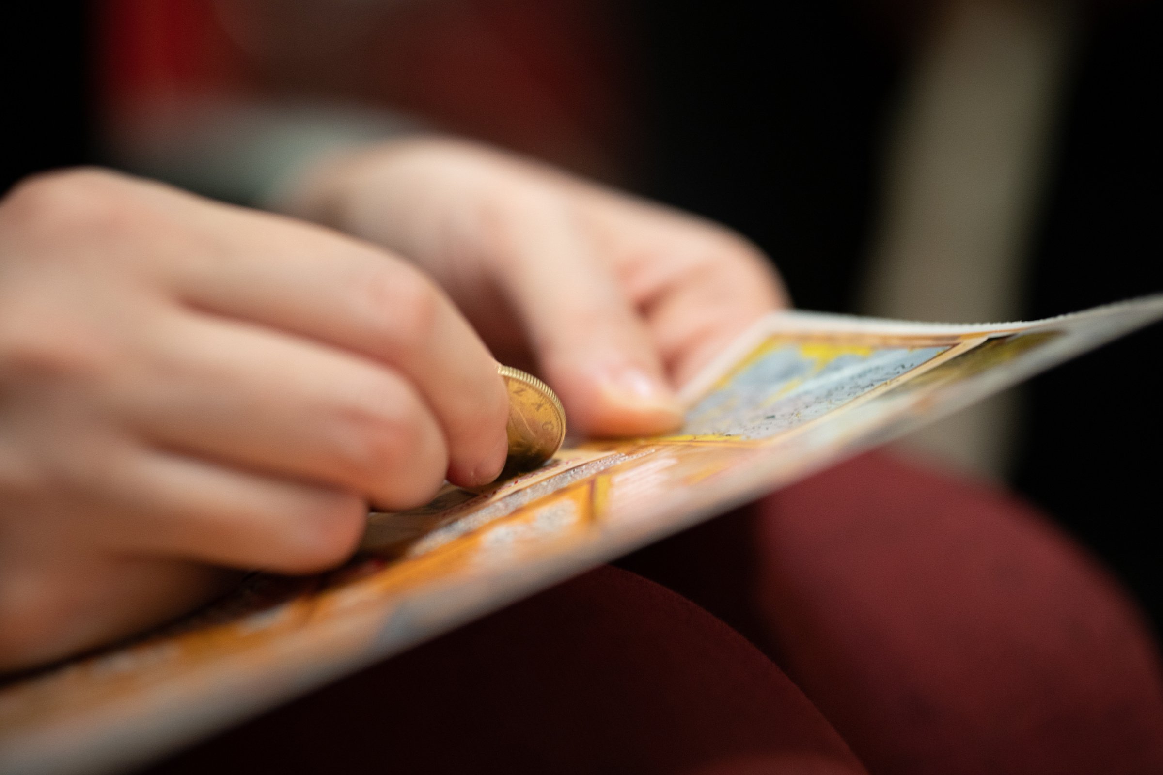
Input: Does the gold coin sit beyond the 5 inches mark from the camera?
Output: yes
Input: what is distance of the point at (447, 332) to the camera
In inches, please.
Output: 5.7
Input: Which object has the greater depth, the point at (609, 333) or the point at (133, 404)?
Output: point at (609, 333)
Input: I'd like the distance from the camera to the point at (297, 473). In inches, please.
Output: 5.3
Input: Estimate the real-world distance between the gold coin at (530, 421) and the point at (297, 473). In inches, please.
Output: 1.7
